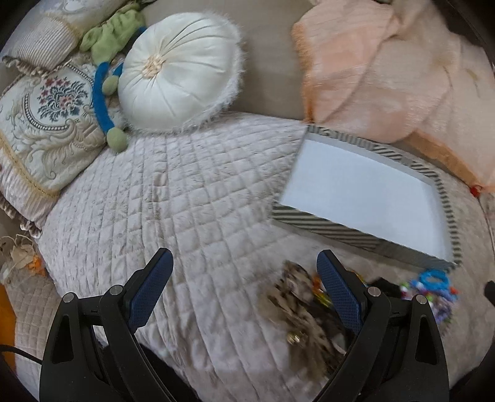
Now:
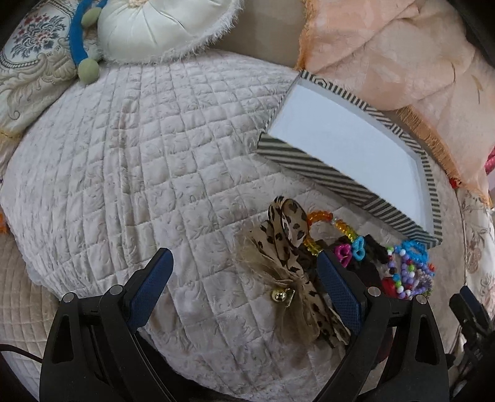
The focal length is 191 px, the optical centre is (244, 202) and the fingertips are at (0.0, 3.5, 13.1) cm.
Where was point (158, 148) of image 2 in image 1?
[189, 220]
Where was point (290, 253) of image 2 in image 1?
[299, 305]
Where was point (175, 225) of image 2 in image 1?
[207, 286]
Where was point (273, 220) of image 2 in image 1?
[285, 279]
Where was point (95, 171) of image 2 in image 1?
[135, 238]
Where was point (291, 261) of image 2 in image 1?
[301, 311]
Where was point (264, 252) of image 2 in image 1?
[279, 305]
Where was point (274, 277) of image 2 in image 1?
[288, 324]
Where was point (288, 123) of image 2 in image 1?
[300, 185]
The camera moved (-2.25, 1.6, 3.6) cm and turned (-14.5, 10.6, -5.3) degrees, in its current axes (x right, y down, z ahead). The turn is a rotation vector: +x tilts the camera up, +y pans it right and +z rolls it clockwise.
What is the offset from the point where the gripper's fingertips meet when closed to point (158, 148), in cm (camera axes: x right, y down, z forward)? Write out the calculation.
Match in image 1: (189, 220)
Lens distortion: too large to triangulate
Estimated depth: about 20.5 cm
Right of the camera: about -10.2 cm
Down from the camera: about -6.5 cm
Offset = (right, down, depth) - fingertips = (-10.2, -6.5, 20.5) - (0.0, 3.5, 13.1) = (-10.2, -10.0, 7.4) cm
If I closed now, would that point be between the fingertips? no
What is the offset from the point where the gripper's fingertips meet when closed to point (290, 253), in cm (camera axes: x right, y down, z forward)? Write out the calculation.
Match in image 1: (299, 305)
Lens distortion: too large to triangulate
Estimated depth: about 14.3 cm
Right of the camera: about 3.5 cm
Down from the camera: about 4.0 cm
Offset = (right, down, depth) - fingertips = (3.5, 4.0, 14.3) - (0.0, 3.5, 13.1) = (3.5, 0.5, 1.2) cm
If I closed now, would that point be between the fingertips? maybe
